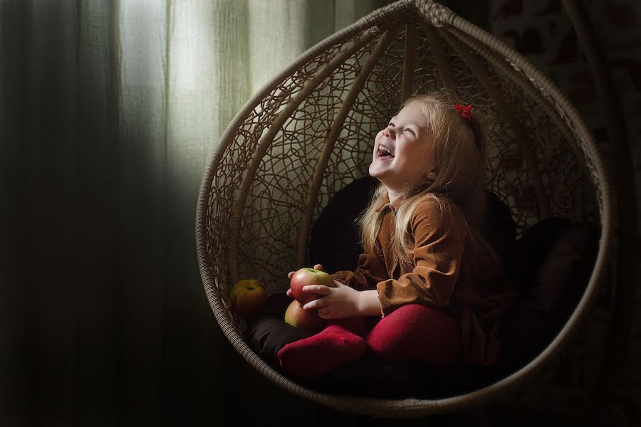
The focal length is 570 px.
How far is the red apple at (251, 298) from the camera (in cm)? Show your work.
Edges: (248, 279), (248, 316)
Physical size ≈ 8.1 cm
Apparent size = 316 − 279 = 37 px
Distance from the camera = focal length × physical size / apparent size = 570 × 8.1 / 37 = 124.8 cm
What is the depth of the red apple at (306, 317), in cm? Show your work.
Edges: (286, 309), (320, 328)
Physical size ≈ 7.7 cm
Apparent size = √((320 − 286)² + (328 − 309)²) = 39 px
Distance from the camera = focal length × physical size / apparent size = 570 × 7.7 / 39 = 112.5 cm
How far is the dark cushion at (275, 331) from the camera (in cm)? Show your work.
Edges: (291, 299), (248, 343)
Physical size ≈ 11.8 cm
Apparent size = √((291 − 248)² + (343 − 299)²) = 62 px
Distance from the camera = focal length × physical size / apparent size = 570 × 11.8 / 62 = 108.5 cm
